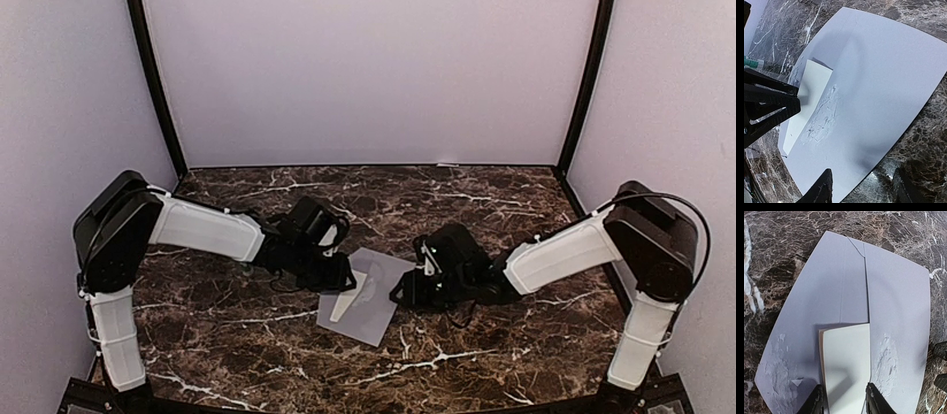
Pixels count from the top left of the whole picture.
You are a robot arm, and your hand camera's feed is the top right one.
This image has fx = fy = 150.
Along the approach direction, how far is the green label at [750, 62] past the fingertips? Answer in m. 0.194m
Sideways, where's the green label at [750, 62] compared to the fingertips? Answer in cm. 24.7cm to the left
